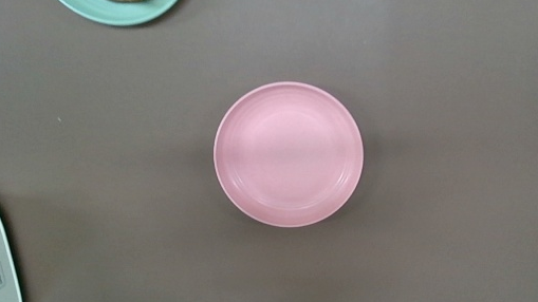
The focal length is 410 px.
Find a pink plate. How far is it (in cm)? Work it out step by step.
Position in the image: (288, 152)
Endpoints: (222, 188), (354, 121)
Apparent size = sqrt((354 - 222)^2 + (188 - 121)^2) = 148 px
Physical size ≈ 19.8 cm
Distance = focal length * physical size / apparent size = 410 * 19.8 / 148 = 54.9 cm
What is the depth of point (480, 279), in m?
0.63
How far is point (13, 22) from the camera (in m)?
0.51
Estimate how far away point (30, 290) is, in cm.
60.8
